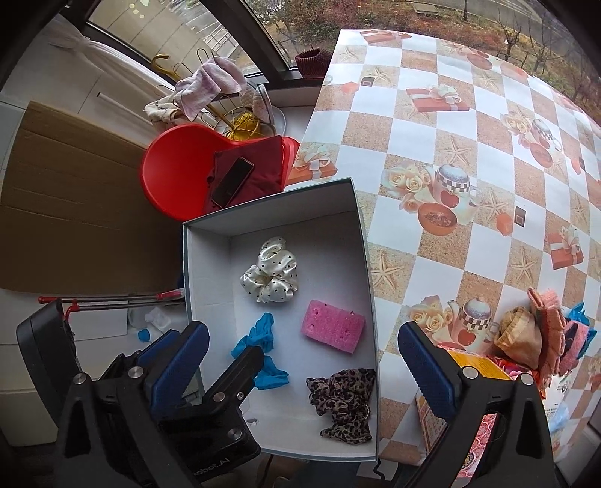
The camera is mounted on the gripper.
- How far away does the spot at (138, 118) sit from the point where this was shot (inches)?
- 30.1 in
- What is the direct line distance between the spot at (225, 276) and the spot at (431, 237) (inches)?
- 11.2 in
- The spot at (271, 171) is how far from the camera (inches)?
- 24.3 in
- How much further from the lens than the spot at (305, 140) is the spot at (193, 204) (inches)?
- 12.3 in
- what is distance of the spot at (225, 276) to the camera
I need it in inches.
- 12.7 in
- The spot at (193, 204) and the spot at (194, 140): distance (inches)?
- 7.8 in
